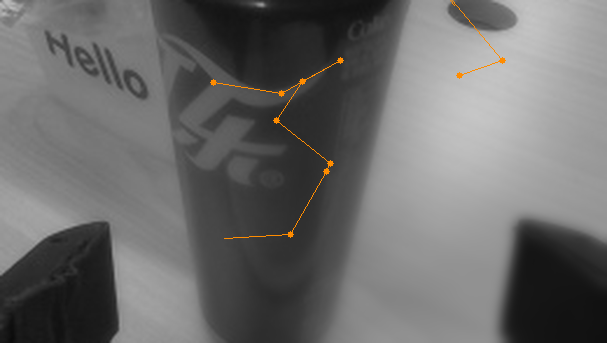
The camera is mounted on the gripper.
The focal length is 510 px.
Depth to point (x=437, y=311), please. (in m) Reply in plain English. In camera coordinates, point (x=437, y=311) has a depth of 0.211 meters.
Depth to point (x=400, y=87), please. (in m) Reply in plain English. Point (x=400, y=87) lies at roughly 0.318 meters from the camera.
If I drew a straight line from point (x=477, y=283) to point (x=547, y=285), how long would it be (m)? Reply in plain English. Straight-line distance, point (x=477, y=283) to point (x=547, y=285): 0.144 meters.
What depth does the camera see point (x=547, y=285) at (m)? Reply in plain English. The depth of point (x=547, y=285) is 0.086 meters.
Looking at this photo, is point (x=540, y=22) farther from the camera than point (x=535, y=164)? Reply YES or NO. YES
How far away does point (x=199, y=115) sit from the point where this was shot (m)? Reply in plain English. Along the camera's viewing axis, point (x=199, y=115) is 0.115 meters out.
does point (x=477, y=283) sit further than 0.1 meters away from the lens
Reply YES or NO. YES
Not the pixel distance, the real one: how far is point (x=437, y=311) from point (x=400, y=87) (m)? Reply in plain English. The Euclidean distance from point (x=437, y=311) to point (x=400, y=87) measures 0.152 meters.
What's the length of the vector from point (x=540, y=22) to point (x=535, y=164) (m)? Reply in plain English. From point (x=540, y=22) to point (x=535, y=164) it is 0.158 meters.
